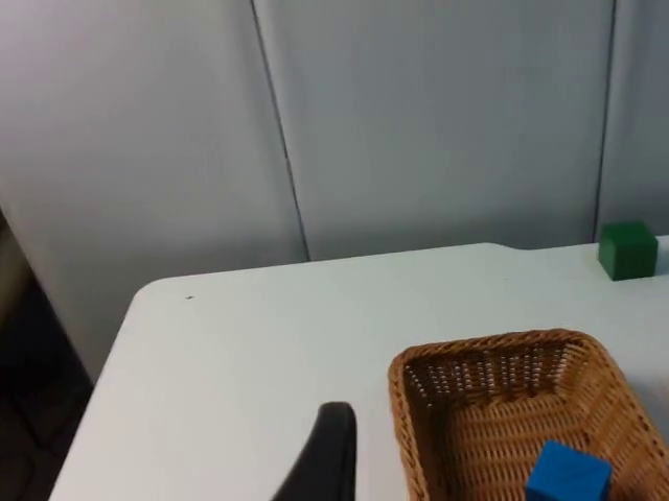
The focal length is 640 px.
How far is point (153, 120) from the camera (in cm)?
84.8
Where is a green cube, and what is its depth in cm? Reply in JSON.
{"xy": [629, 252], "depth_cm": 74.7}
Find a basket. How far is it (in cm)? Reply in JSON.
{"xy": [503, 416], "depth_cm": 61.0}
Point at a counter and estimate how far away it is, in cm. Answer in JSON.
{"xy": [261, 344], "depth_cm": 76.7}
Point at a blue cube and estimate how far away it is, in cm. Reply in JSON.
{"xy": [568, 475], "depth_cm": 48.5}
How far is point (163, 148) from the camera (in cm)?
87.3
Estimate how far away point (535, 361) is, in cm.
61.6
